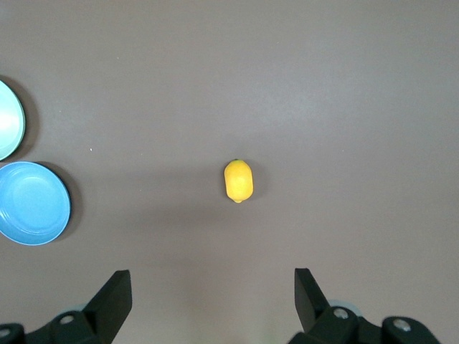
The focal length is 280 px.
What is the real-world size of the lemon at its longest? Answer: The real-world length of the lemon comes to approximately 3.5 inches.
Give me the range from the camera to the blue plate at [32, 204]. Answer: The depth at the blue plate at [32, 204] is 25.4 inches.
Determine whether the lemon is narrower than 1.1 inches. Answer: no
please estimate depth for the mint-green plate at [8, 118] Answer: The distance from the camera to the mint-green plate at [8, 118] comes out to 24.0 inches.
